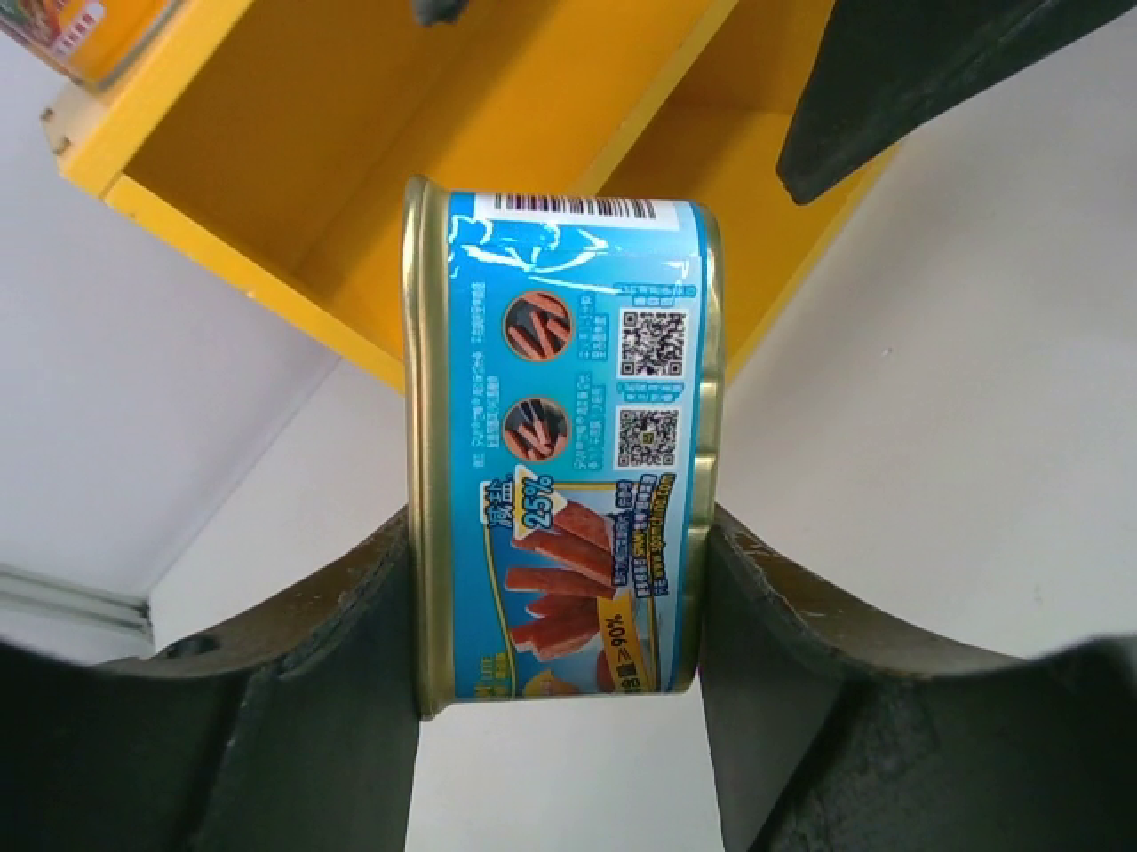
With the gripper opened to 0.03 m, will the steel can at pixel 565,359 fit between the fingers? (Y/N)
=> N.
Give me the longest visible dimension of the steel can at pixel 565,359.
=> 0.083 m.
